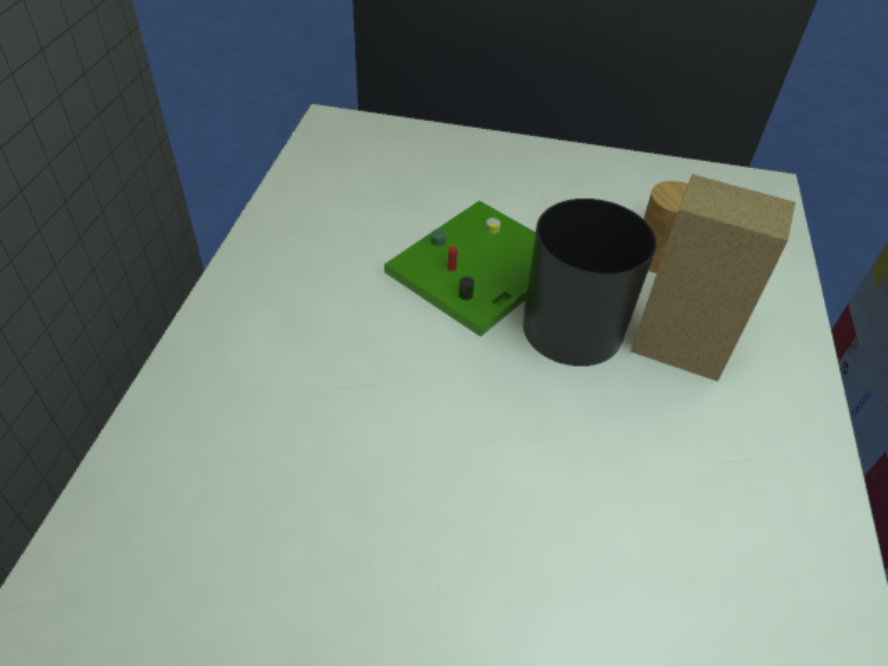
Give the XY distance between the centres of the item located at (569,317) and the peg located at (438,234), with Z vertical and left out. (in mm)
173

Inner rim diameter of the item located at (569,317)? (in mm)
100

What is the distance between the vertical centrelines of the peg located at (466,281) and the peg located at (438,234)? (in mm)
86

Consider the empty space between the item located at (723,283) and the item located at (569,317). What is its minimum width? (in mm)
7

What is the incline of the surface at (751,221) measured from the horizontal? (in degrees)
1

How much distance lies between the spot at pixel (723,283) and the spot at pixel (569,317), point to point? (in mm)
129

